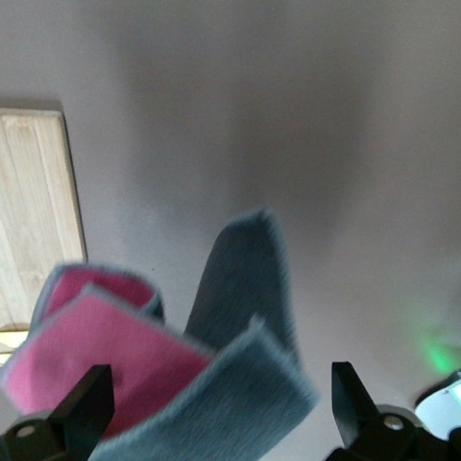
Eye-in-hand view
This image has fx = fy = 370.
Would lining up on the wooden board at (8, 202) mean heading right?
no
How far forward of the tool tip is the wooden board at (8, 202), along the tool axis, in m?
0.167
